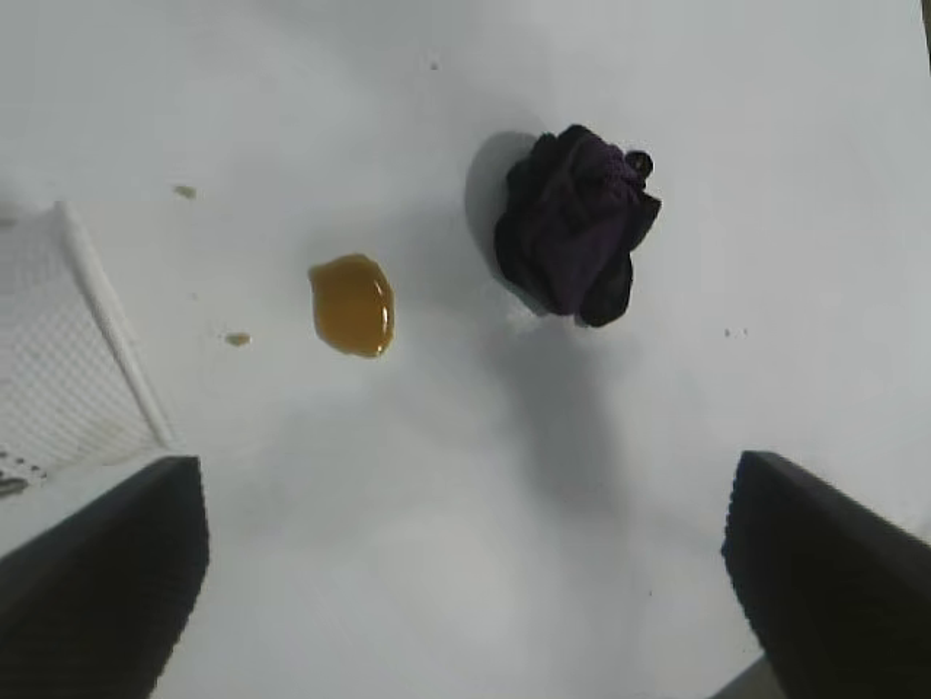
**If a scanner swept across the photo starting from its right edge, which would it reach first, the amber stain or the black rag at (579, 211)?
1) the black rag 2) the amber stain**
1

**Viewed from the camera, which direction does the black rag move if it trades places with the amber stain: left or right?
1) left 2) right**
1

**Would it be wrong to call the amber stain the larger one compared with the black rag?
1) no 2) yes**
2

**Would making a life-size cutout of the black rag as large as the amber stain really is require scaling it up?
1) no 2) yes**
1

